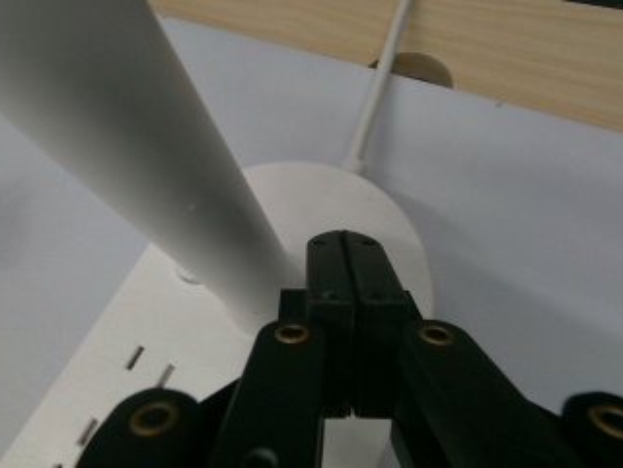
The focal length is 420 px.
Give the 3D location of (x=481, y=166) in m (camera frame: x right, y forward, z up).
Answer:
(0.068, 0.171, 0.027)

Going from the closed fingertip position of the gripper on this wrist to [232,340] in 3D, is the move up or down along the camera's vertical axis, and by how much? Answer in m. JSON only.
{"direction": "down", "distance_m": 0.026}

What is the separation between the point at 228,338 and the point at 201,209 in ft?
0.219

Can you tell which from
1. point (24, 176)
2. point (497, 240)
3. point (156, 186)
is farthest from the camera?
point (24, 176)

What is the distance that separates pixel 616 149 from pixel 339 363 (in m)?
0.151

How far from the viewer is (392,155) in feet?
0.593

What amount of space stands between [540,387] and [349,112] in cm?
13.2

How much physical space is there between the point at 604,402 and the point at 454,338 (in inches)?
0.81

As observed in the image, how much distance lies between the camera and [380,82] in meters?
0.196

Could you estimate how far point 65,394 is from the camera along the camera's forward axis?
0.130 metres

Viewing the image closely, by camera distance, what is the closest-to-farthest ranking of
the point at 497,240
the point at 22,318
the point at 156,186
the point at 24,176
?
1. the point at 156,186
2. the point at 497,240
3. the point at 22,318
4. the point at 24,176

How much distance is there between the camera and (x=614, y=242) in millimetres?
148

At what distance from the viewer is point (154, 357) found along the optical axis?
0.129m

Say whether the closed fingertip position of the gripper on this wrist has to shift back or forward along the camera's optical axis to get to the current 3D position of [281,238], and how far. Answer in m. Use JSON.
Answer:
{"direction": "forward", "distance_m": 0.027}

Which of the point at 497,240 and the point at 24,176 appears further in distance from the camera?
the point at 24,176

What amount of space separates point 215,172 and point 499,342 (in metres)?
0.116

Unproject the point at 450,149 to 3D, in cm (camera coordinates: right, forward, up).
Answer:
(5.7, 17.7, 3.5)

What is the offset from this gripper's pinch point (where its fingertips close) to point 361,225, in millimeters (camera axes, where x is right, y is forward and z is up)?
(11, 26, 9)

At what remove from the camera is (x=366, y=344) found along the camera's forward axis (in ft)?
0.239

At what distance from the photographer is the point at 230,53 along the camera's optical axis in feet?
0.745

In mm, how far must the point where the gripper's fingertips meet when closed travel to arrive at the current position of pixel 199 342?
50

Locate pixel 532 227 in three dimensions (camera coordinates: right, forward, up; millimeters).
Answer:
(80, 156, 2)

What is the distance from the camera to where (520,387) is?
13.5cm

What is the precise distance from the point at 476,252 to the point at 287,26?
0.614ft

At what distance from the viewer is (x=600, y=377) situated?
0.132 metres

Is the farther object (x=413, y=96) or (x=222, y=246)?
(x=413, y=96)

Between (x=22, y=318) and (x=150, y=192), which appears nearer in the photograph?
(x=150, y=192)
